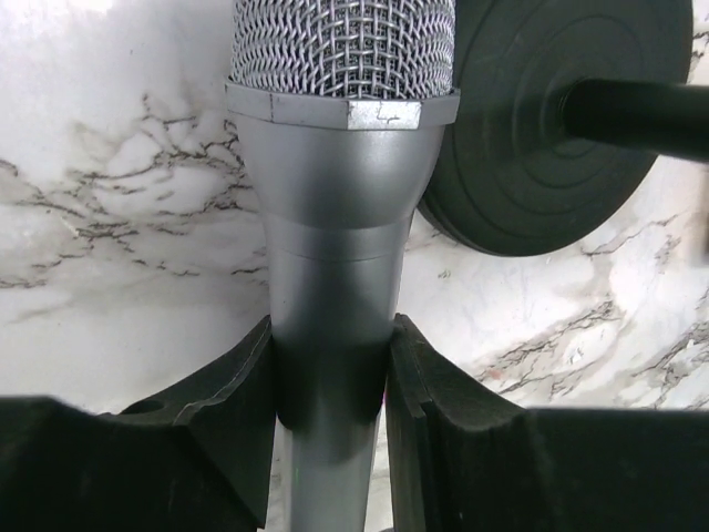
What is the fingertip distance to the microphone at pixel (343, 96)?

3.5 in in a straight line.

